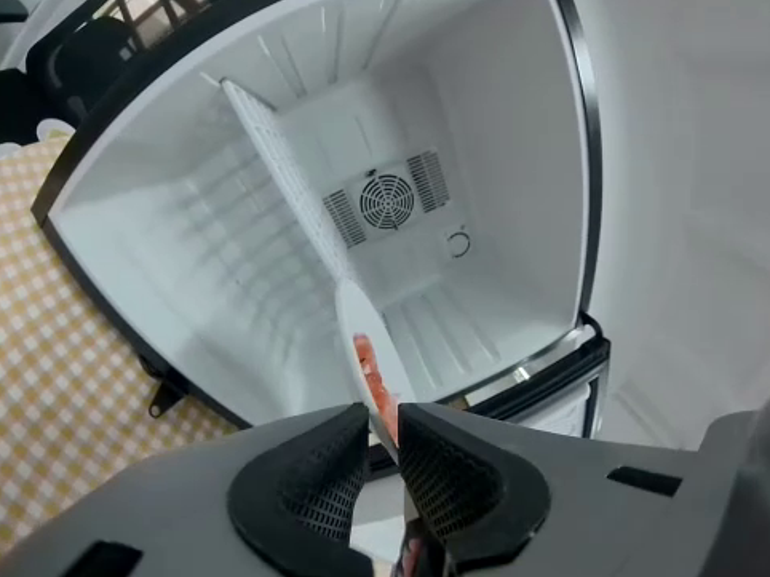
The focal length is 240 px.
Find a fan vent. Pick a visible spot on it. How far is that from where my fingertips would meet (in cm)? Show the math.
Where the fingertips would meet: pixel (393, 396), depth ≈ 11.0 cm
Fan vent: pixel (388, 198), depth ≈ 33.8 cm
Ahead = object depth − fingertip depth = 33.8 − 11.0 = 22.8 cm
Right of the fingertips ≈ 0.9 cm
Down from the fingertips ≈ -17.9 cm
Straight-line distance = √(ahead² + right² + down²) = √(22.8² + 0.9² + (-17.9)²) = 29.0 cm
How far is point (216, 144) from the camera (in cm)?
23.6
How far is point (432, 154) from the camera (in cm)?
32.4
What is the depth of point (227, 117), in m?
0.18
